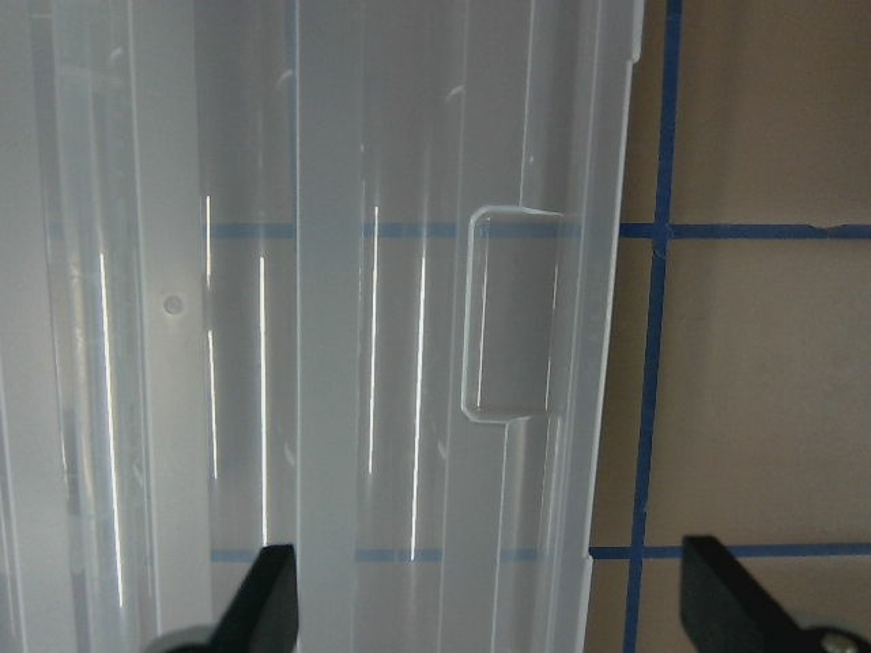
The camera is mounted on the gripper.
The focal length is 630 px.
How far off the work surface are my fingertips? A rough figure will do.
~29 cm

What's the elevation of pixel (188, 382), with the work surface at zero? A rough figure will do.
~2 cm

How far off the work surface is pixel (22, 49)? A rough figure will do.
~3 cm

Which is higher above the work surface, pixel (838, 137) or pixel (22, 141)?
pixel (22, 141)

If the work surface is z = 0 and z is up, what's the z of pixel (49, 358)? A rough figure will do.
~4 cm

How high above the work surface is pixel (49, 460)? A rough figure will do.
~4 cm

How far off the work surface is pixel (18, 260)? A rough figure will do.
~3 cm

